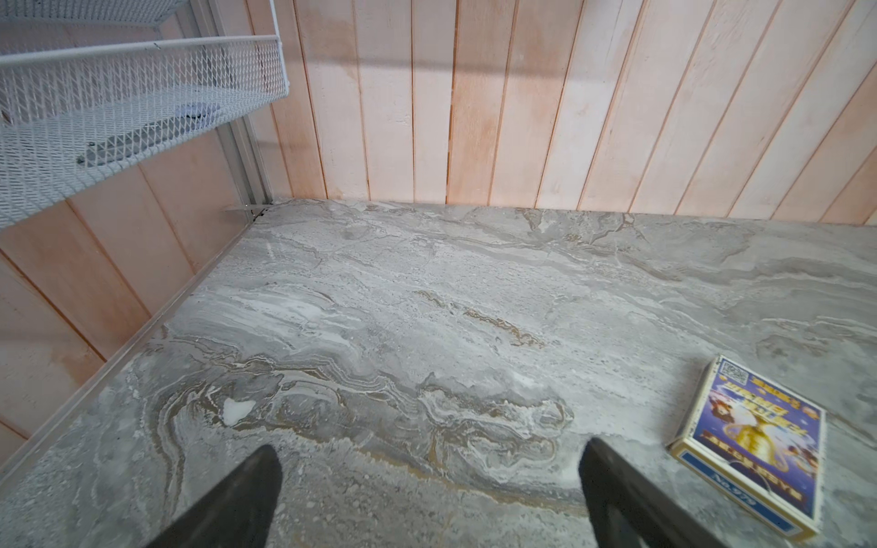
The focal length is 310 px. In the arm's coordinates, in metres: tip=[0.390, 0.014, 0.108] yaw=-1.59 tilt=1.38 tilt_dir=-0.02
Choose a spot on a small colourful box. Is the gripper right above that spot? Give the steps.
Small colourful box: pixel (750, 436)
Going straight down, the gripper lands: below the image
Error right in the image ≈ 0.194 m
Error up in the image ≈ 0.047 m
Image right, in the arm's axes = (cos(yaw), sin(yaw)) = (cos(-1.59), sin(-1.59)) = (-0.019, -1.000)
Image up, in the arm's axes = (-sin(yaw), cos(yaw)) = (1.000, -0.019)
Move = error right × image right + error up × image up = 0.194 × (-0.019, -1.000) + 0.047 × (1.000, -0.019) = (0.043, -0.195) m
Goal = tip + move = (0.390, 0.014) + (0.043, -0.195) = (0.433, -0.181) m
Length of the move = √(0.043² + (-0.195)²) = 0.200 m
Lined up (within 0.02 m)? 0.200 ≥ 0.02, so no
